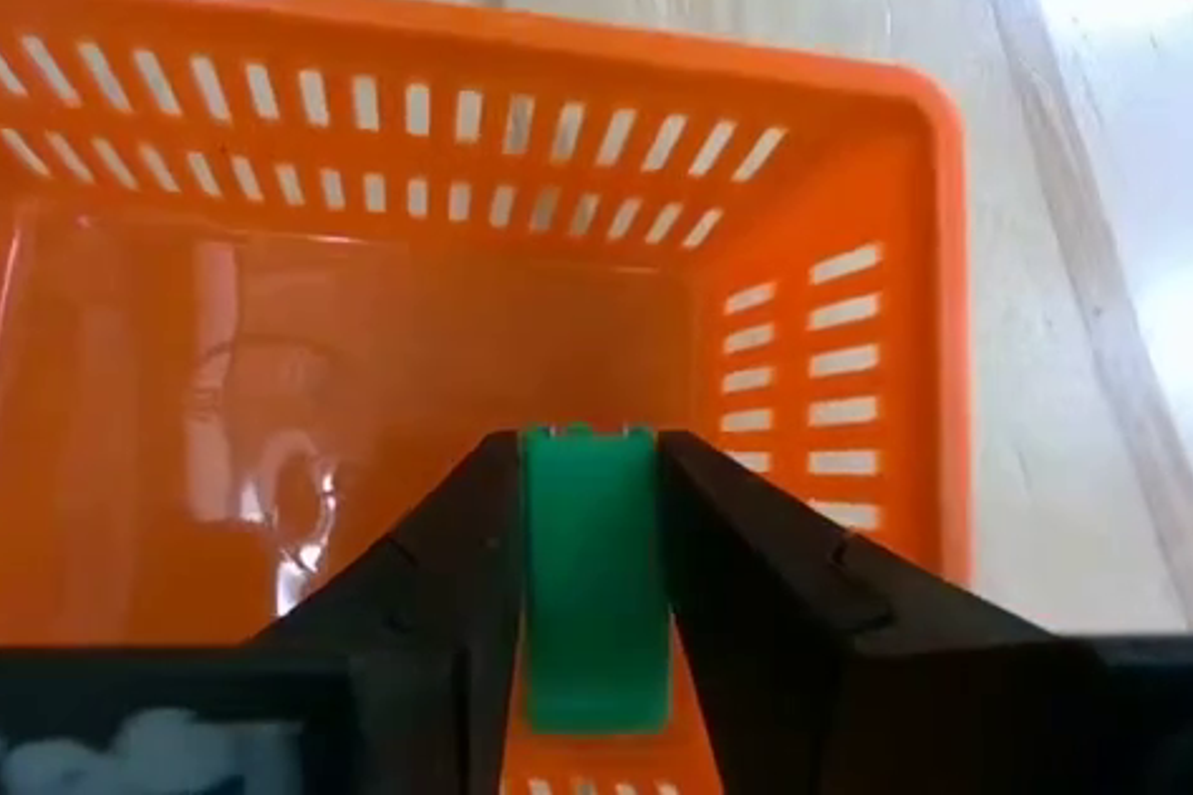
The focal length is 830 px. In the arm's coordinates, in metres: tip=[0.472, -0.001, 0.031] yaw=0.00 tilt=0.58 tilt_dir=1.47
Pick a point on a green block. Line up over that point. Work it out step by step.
Green block: pixel (596, 659)
Where the gripper would land: (609, 476)
Offset right in the picture ≈ -0.003 m
Offset up in the picture ≈ -0.022 m
Picture right, in the arm's axes = (cos(yaw), sin(yaw)) = (cos(0.00), sin(0.00)) = (1.000, 0.000)
Picture up, in the arm's axes = (-sin(yaw), cos(yaw)) = (0.000, 1.000)
Move = offset right × picture right + offset up × picture up = -0.003 × (1.000, 0.000) + (-0.022) × (0.000, 1.000) = (-0.003, -0.022) m
Target = tip + move = (0.472, -0.001) + (-0.003, -0.022) = (0.469, -0.023) m
Distance to move = √((-0.003)² + (-0.022)²) = 0.022 m
Lined up before moving (within 0.02 m)? 0.022 ≥ 0.02, so no
